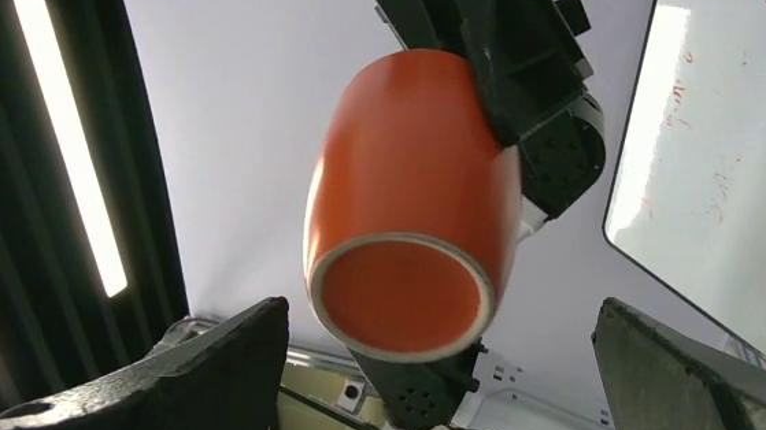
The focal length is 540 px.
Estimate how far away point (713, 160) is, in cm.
55.1
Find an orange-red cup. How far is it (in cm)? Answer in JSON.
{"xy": [413, 218], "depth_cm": 14.9}
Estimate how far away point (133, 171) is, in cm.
236.0
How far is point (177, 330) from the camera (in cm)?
100.7
